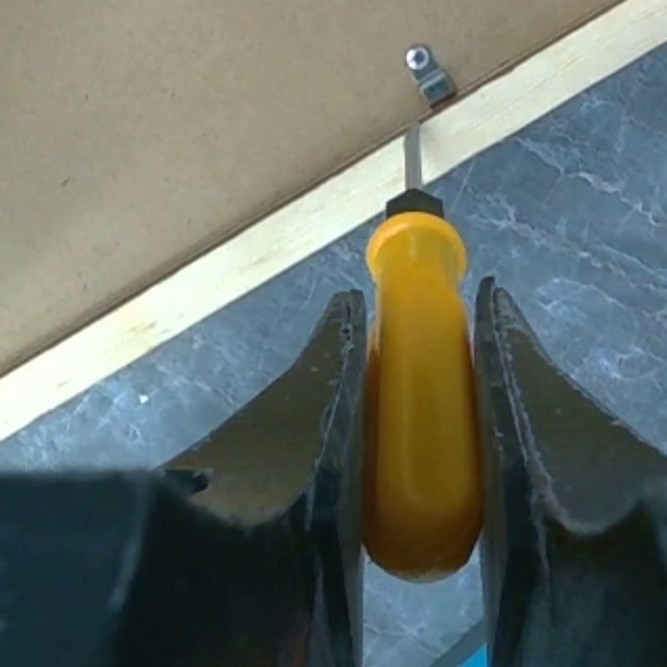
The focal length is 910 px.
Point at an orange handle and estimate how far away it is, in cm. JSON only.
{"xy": [407, 435], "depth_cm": 8.6}
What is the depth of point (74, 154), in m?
0.246
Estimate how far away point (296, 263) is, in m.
0.262
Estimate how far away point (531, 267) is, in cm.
27.0
